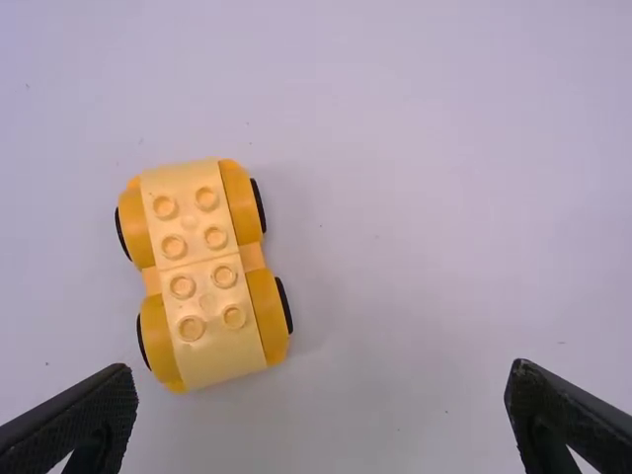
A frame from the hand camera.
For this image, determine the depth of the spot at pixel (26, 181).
0.181 m
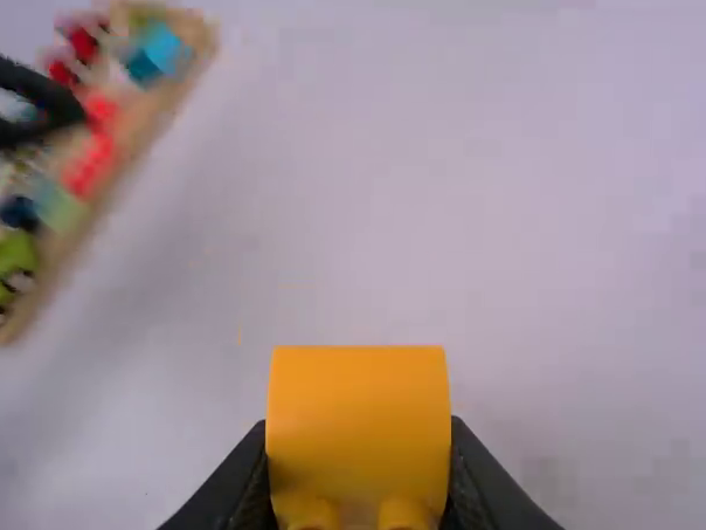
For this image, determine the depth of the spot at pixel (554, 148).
0.245 m
